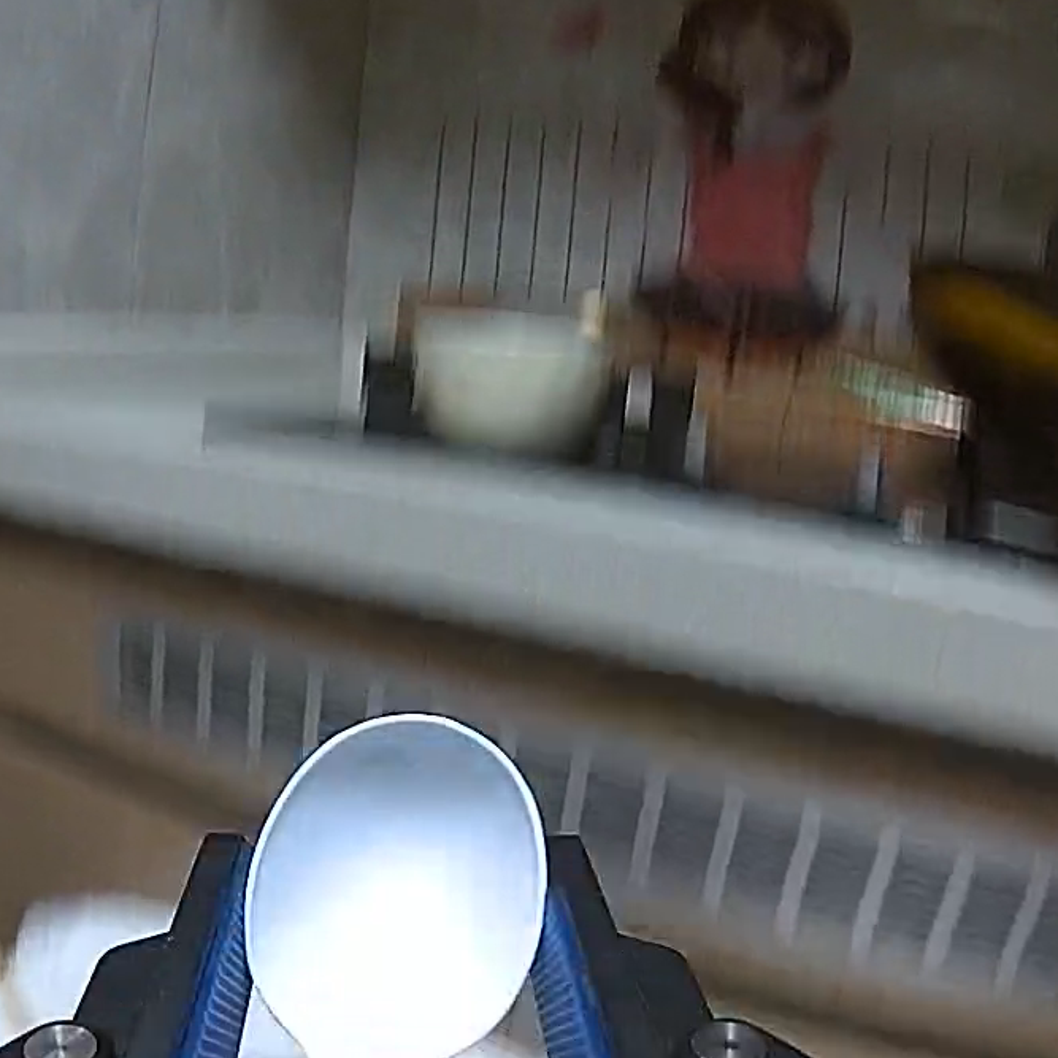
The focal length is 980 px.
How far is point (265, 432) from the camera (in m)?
0.552
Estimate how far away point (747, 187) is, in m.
0.858
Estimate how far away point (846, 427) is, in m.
0.864
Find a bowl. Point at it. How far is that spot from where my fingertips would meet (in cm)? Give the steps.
Where the fingertips would meet: at (399, 875), depth ≈ 12.9 cm
Bowl: at (495, 376), depth ≈ 50.9 cm
Ahead = object depth - fingertip depth = 50.9 - 12.9 = 38.0 cm
Right of the fingertips ≈ 5.4 cm
Down from the fingertips ≈ -15.8 cm
Straight-line distance = √(ahead² + right² + down²) = √(38.0² + 5.4² + (-15.8)²) = 41.5 cm
